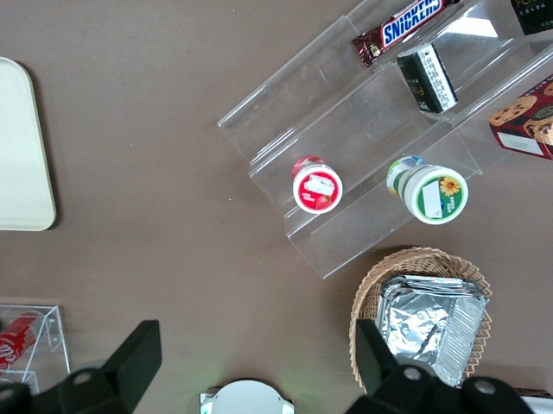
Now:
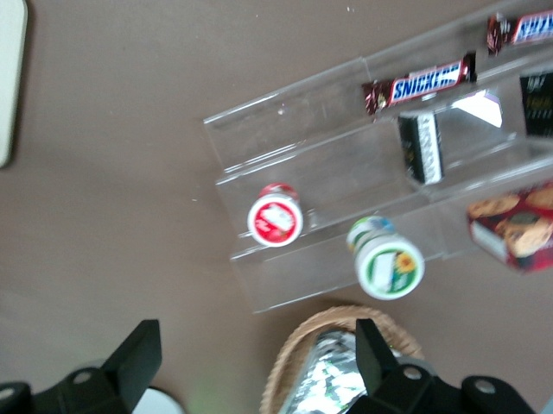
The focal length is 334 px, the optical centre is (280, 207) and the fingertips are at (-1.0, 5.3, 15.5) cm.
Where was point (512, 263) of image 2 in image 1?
[550, 152]
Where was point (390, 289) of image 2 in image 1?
[443, 214]
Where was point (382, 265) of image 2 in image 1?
[429, 195]
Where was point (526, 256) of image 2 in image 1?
out of view
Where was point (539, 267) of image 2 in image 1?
out of view
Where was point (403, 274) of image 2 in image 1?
[451, 196]
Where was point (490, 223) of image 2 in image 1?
[516, 126]
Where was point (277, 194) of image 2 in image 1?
[311, 165]
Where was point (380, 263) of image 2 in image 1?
[427, 194]
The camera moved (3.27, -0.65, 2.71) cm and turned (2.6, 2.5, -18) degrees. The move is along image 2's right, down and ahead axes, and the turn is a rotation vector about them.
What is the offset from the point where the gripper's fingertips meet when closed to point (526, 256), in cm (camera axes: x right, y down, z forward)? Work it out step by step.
Same point in image 1: out of view, so can't triangulate
Depth ≈ 28.0 cm
Right of the camera ≈ 20.9 cm
Down from the camera ≈ 4.2 cm
Offset = (right, down, depth) - fingertips = (20.9, 4.2, 28.0) - (-1.0, 5.3, 15.5) = (21.9, -1.1, 12.5) cm
Between the fingers? no
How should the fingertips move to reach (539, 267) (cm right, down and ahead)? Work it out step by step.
Same point in image 1: out of view, so can't triangulate
Depth ≈ 28.2 cm
Right of the camera ≈ 22.2 cm
Down from the camera ≈ 5.2 cm
Offset = (right, down, depth) - fingertips = (22.2, 5.2, 28.2) - (-1.0, 5.3, 15.5) = (23.2, -0.1, 12.7) cm
Between the fingers? no
